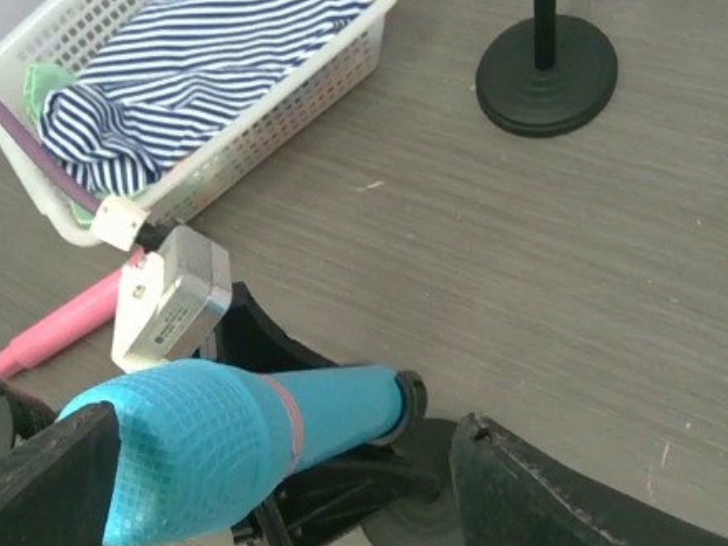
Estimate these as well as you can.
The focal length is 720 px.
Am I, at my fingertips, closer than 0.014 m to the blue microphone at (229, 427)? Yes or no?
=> no
